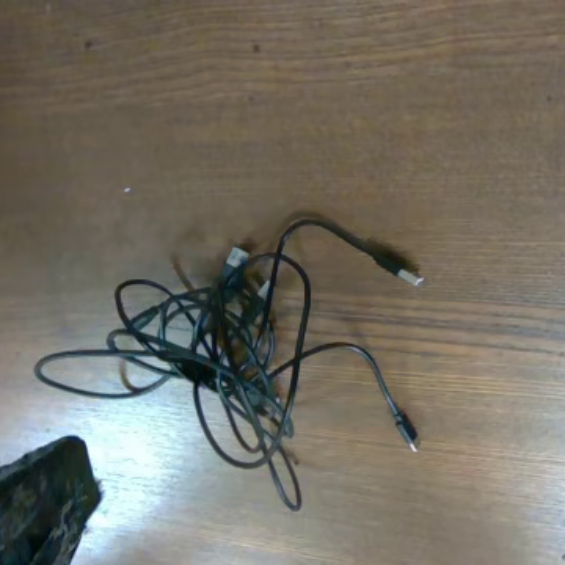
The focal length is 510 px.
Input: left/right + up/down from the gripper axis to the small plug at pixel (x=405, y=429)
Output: Right by 42 mm, down by 160 mm
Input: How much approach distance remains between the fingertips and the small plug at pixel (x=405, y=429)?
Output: About 197 mm
